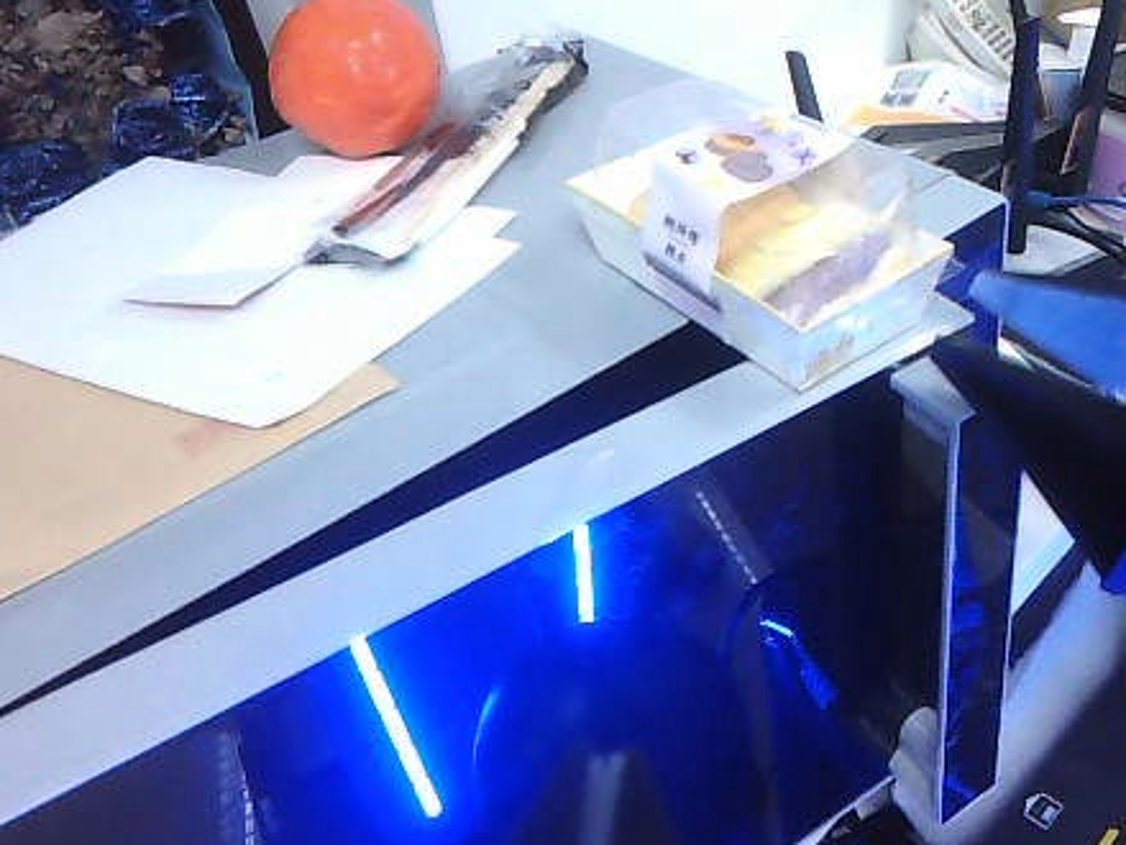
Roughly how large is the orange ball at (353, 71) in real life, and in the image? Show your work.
Real span ≈ 7.5 cm
Endpoints: (310, 135), (402, 2)
Span in pixels = √((402 - 310)² + (135 - 2)²) = 162 px
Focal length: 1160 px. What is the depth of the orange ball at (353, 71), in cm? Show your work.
Distance = focal length × real span / span in pixels = 1160 × 7.5 / 162 = 53.7 cm
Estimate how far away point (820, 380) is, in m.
0.394
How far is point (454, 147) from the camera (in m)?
0.546
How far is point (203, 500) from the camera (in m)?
0.364
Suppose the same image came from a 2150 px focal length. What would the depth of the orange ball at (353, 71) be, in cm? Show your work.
Distance = focal length × real span / span in pixels = 2150 × 7.5 / 162 = 99.5 cm
